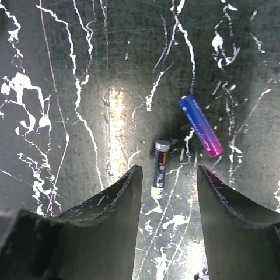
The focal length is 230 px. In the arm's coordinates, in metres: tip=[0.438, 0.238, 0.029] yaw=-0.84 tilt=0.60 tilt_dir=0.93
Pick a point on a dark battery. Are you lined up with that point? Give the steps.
Dark battery: at (160, 168)
Where the gripper would land if lowered vertically: (173, 163)
Offset right in the image ≈ -0.008 m
Offset up in the image ≈ -0.001 m
Image right, in the arm's axes = (cos(yaw), sin(yaw)) = (cos(-0.84), sin(-0.84)) = (0.667, -0.745)
Image up, in the arm's axes = (-sin(yaw), cos(yaw)) = (0.745, 0.667)
Move = offset right · image right + offset up · image up = -0.008 · (0.667, -0.745) + (-0.001) · (0.745, 0.667) = (-0.006, 0.005) m
New position = tip + move = (0.438, 0.238) + (-0.006, 0.005) = (0.432, 0.243) m
Length of the move = √((-0.006)² + 0.005²) = 0.008 m
Lined up (within 0.02 m)? 0.008 < 0.02, so yes
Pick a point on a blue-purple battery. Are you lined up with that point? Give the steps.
Blue-purple battery: at (200, 124)
Where the gripper would land if lowered vertically: (173, 163)
Offset right in the image ≈ 0.019 m
Offset up in the image ≈ 0.030 m
Image right, in the arm's axes = (cos(yaw), sin(yaw)) = (cos(-0.84), sin(-0.84)) = (0.667, -0.745)
Image up, in the arm's axes = (-sin(yaw), cos(yaw)) = (0.745, 0.667)
Move = offset right · image right + offset up · image up = 0.019 · (0.667, -0.745) + 0.030 · (0.745, 0.667) = (0.035, 0.006) m
New position = tip + move = (0.438, 0.238) + (0.035, 0.006) = (0.473, 0.244) m
Length of the move = √(0.035² + 0.006²) = 0.036 m
Lined up (within 0.02 m)? 0.036 ≥ 0.02, so no
